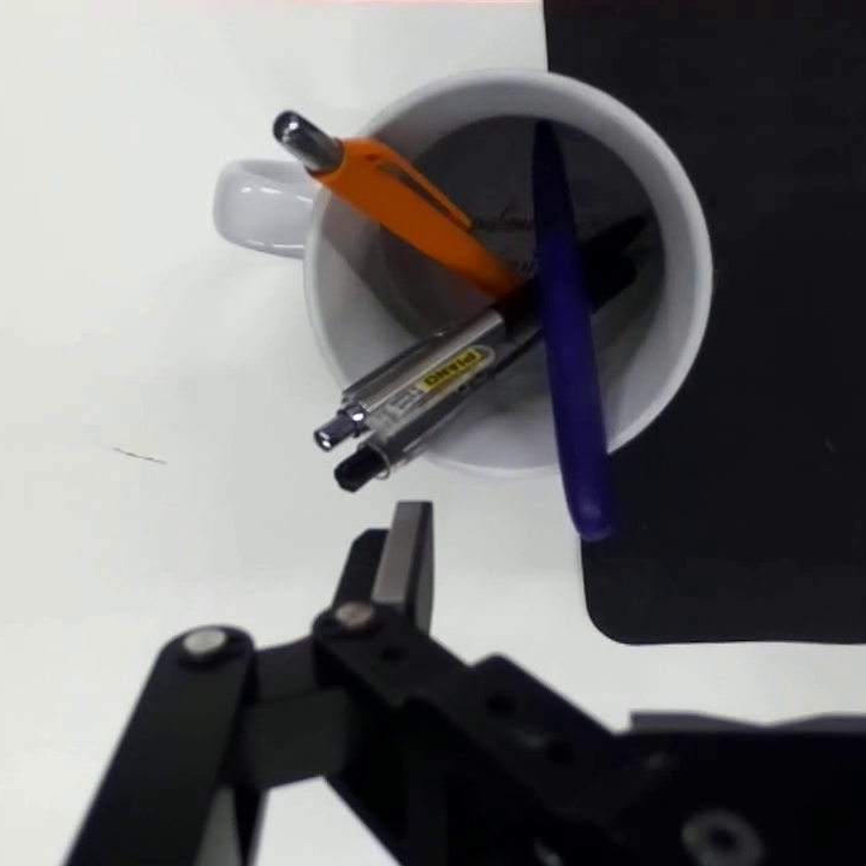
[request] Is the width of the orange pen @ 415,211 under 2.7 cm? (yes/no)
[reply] Yes.
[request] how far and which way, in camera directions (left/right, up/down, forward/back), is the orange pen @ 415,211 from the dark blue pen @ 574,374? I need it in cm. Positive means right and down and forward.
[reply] -3.5, -3.6, -0.4
